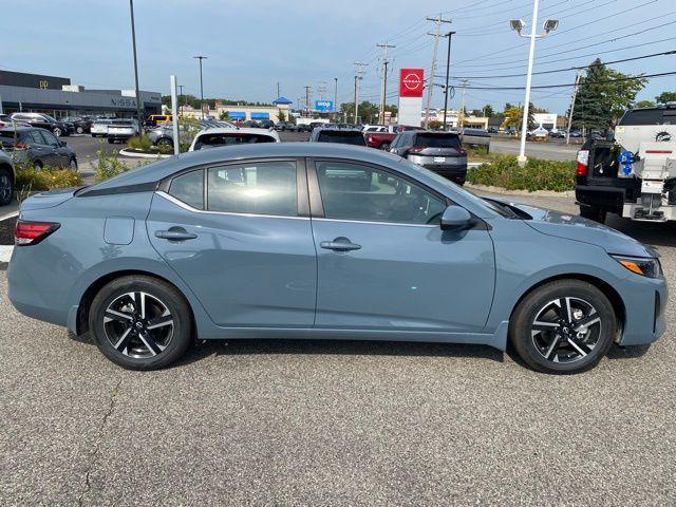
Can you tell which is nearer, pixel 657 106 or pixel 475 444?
pixel 475 444

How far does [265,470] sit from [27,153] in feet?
43.6

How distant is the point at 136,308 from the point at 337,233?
1.52 meters

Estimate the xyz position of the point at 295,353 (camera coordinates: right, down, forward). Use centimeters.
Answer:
(-34, 78, 417)

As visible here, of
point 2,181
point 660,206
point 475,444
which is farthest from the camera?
point 2,181

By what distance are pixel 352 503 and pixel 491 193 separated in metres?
13.3

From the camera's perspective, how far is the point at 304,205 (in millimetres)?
3723

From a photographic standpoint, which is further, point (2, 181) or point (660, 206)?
point (2, 181)

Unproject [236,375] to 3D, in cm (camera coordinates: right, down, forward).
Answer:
(-73, 87, 380)

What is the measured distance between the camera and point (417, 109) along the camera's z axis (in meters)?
37.6

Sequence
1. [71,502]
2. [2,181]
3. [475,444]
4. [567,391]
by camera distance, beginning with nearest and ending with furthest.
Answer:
[71,502]
[475,444]
[567,391]
[2,181]

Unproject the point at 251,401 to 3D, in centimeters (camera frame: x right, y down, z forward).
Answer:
(-56, 97, 345)

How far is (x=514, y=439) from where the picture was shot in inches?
122

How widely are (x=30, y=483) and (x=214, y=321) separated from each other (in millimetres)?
1463

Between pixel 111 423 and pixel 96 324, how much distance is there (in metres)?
0.85

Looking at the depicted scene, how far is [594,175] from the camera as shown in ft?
26.9

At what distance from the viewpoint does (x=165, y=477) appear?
8.93 feet

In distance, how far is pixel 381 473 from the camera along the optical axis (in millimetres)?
2771

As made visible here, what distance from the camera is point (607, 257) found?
12.1 ft

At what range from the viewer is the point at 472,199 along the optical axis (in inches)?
153

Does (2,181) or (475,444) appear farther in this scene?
(2,181)

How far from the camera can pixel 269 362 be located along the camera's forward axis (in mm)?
4000

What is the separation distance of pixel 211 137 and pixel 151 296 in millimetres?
4555
